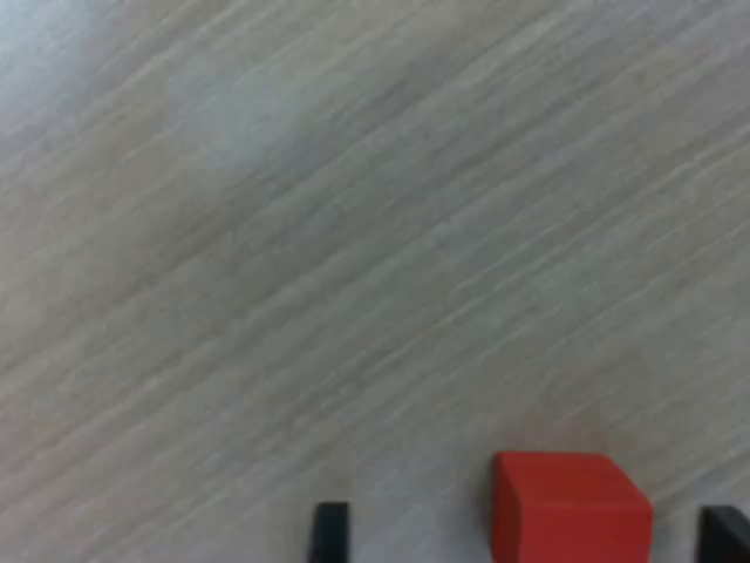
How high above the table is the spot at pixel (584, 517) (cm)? 2.6 cm
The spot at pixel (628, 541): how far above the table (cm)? 2.6 cm
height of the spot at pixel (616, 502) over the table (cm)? 2.4 cm
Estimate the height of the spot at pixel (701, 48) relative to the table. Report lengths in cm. 0.0 cm
